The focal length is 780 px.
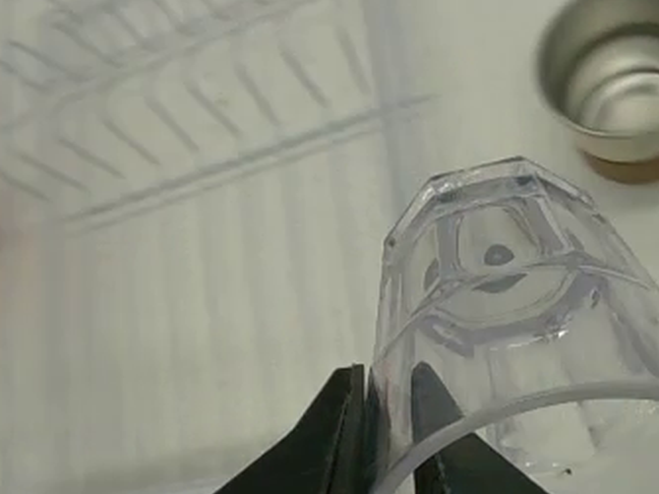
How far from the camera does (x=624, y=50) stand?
373 mm

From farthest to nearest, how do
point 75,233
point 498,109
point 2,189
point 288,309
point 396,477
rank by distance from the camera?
point 2,189 → point 75,233 → point 288,309 → point 498,109 → point 396,477

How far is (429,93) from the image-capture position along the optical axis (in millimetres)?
463

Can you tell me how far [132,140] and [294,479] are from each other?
503mm

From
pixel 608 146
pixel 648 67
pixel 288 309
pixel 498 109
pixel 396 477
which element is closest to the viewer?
pixel 396 477

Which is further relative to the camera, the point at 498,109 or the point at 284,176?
the point at 284,176

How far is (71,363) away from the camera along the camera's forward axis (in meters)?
0.536

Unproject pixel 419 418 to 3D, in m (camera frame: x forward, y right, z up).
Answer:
(0.112, 0.013, -0.025)

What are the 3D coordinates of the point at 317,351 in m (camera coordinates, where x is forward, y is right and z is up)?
(0.453, -0.006, -0.061)

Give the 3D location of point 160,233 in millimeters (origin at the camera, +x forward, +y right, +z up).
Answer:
(530, -112, 9)

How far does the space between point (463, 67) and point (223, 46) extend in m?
0.180

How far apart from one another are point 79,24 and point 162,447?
1.105 ft

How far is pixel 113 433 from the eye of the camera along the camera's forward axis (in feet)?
1.658

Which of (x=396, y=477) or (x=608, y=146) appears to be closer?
(x=396, y=477)

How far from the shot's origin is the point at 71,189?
0.578m

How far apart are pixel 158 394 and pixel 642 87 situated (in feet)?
1.116

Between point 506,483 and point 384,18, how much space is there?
440 millimetres

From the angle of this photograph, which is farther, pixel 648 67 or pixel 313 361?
pixel 313 361

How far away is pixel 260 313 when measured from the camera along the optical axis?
18.78 inches

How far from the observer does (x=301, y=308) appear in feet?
1.525

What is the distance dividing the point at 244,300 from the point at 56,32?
0.970ft

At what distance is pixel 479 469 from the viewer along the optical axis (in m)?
0.091

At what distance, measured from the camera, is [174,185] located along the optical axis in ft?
1.751
